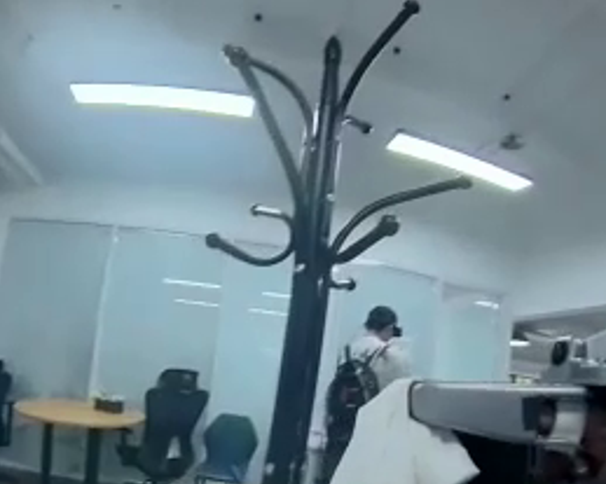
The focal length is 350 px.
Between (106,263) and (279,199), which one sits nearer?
(106,263)

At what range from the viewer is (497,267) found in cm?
395.6

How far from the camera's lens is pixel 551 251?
3720mm

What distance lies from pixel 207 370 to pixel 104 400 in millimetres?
931

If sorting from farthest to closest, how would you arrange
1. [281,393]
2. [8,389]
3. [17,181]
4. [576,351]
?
1. [17,181]
2. [8,389]
3. [281,393]
4. [576,351]

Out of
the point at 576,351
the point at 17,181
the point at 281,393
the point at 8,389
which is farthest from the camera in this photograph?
the point at 17,181

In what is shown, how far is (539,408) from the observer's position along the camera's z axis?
0.16 metres

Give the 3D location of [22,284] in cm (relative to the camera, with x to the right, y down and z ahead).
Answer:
(-250.8, 21.4, 262.6)

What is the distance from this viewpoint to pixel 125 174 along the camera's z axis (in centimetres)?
314.3

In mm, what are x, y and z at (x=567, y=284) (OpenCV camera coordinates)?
(2814, 261, 3448)

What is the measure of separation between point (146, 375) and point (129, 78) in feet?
8.64

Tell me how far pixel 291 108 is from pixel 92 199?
6.496ft

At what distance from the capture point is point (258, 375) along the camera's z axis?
2904mm

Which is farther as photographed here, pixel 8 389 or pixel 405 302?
pixel 405 302

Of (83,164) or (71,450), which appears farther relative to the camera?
(83,164)

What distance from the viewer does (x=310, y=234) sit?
1.475 feet

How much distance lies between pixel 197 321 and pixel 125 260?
86.1 centimetres

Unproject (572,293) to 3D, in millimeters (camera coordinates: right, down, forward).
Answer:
(2824, 345, 3360)

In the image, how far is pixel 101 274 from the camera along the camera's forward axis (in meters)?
2.84

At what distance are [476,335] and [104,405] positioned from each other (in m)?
3.71

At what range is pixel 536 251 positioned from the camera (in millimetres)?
3868

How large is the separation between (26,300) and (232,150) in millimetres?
2369

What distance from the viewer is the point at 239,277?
3155 mm
